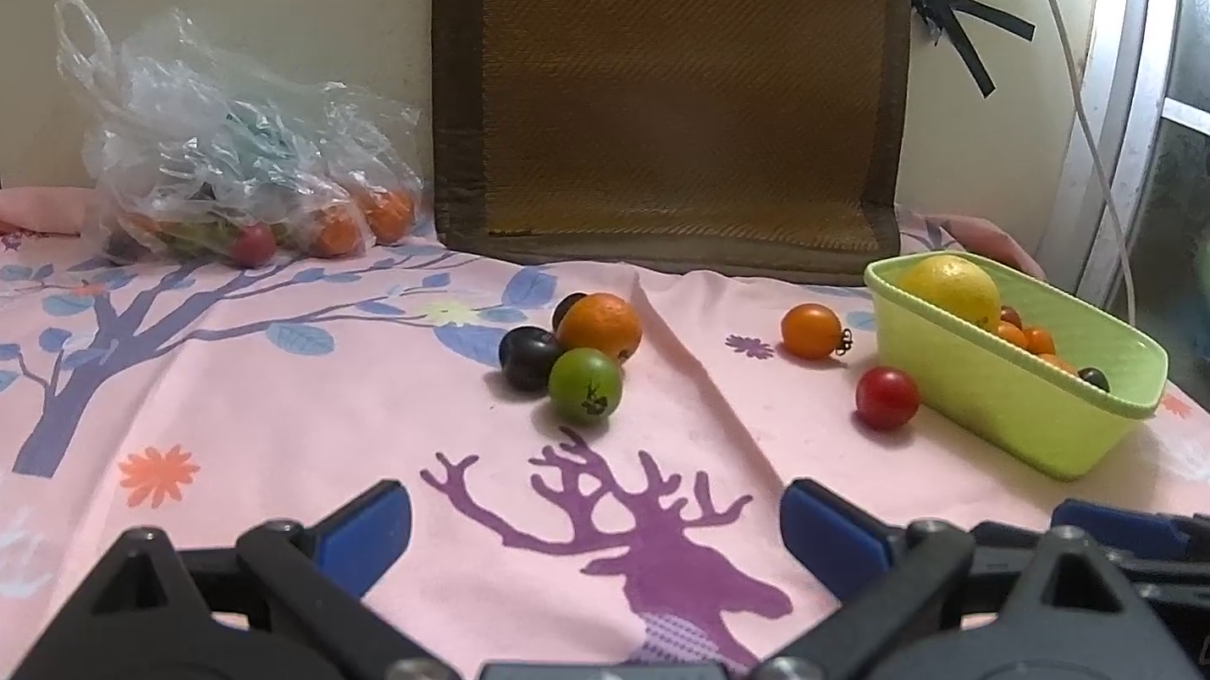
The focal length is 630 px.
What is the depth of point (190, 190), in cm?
31.2
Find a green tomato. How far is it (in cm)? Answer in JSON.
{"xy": [586, 379], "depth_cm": 23.1}
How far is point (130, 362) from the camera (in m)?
0.22
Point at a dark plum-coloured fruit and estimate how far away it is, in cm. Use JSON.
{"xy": [529, 349], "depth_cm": 25.1}
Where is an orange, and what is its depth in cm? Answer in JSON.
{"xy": [605, 322], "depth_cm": 26.1}
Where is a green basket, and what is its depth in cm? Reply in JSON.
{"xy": [1042, 414], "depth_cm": 23.1}
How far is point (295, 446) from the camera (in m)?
0.20
